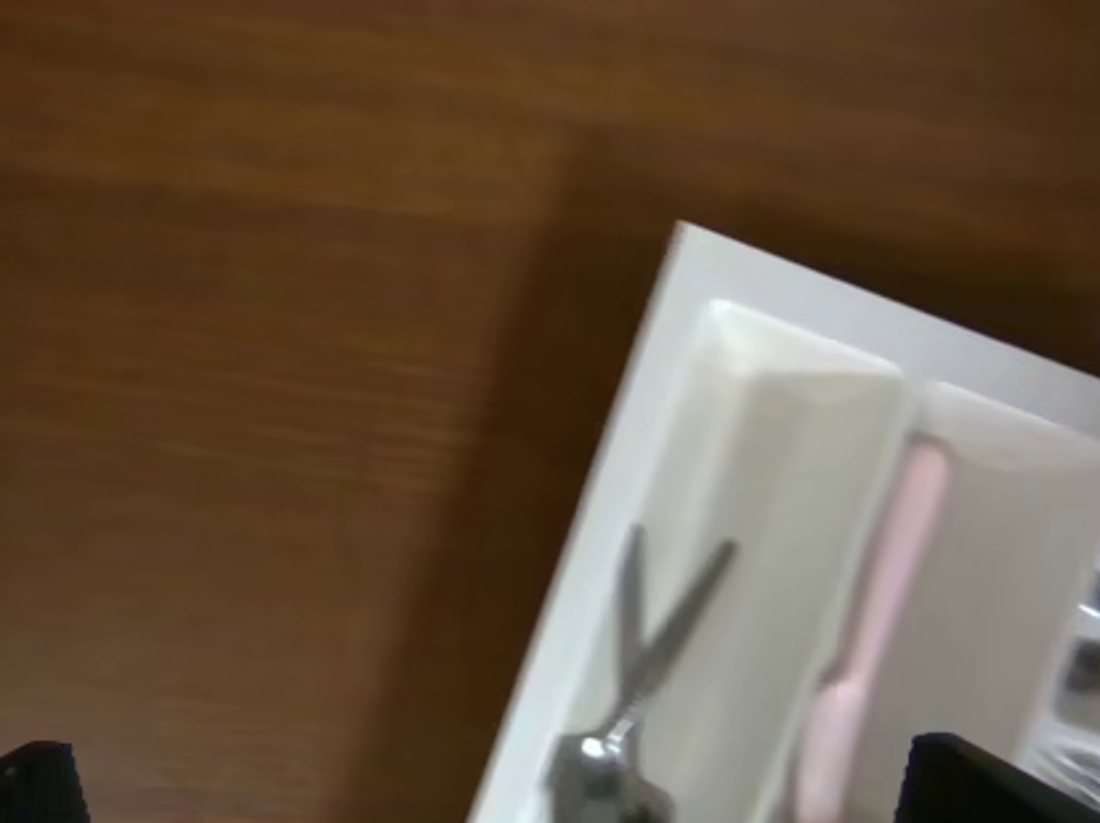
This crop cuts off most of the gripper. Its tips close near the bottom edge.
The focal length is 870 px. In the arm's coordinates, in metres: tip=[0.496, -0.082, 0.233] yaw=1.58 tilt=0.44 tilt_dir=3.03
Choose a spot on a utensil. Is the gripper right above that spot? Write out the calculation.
Utensil: at (612, 808)
Going straight down, the gripper lands at: (462, 557)
Gap right in the image: about 0.059 m
Gap up in the image: about -0.098 m
Image right, in the arm's axes = (cos(yaw), sin(yaw)) = (cos(1.58), sin(1.58)) = (-0.009, 1.000)
Image up, in the arm's axes = (-sin(yaw), cos(yaw)) = (-1.000, -0.009)
Move = gap right * image right + gap up * image up = 0.059 * (-0.009, 1.000) + (-0.098) * (-1.000, -0.009) = (0.097, 0.060) m
New position = tip + move = (0.496, -0.082) + (0.097, 0.060) = (0.593, -0.022) m
Distance to move = sqrt(0.097^2 + 0.060^2) = 0.114 m
Lined up (within 0.02 m)? 0.114 >= 0.02, so no
